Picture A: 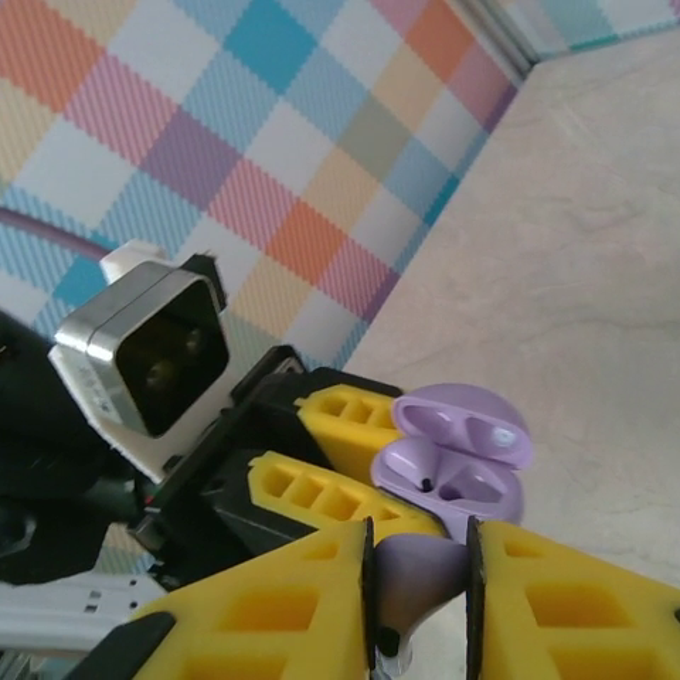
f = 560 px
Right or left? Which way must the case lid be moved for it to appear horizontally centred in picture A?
Left
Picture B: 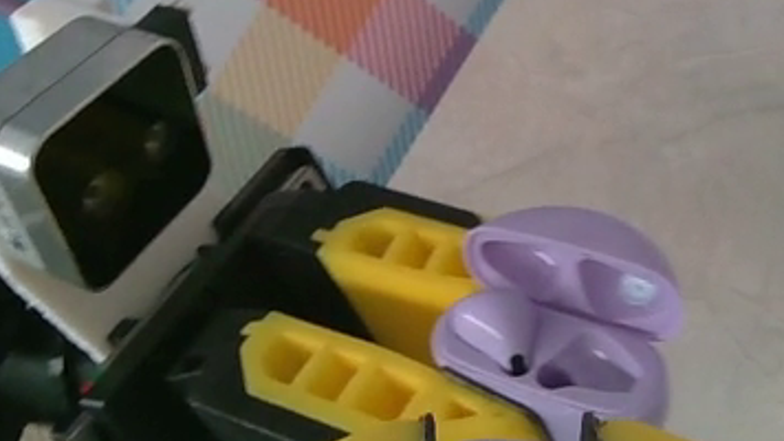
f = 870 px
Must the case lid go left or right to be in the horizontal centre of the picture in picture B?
Left
